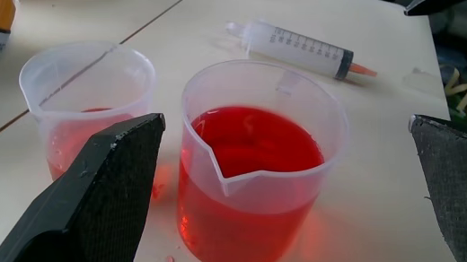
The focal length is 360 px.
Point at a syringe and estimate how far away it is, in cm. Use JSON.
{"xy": [300, 48], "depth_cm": 40.7}
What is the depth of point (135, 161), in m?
0.081
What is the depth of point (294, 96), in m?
0.231
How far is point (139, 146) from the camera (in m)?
0.084
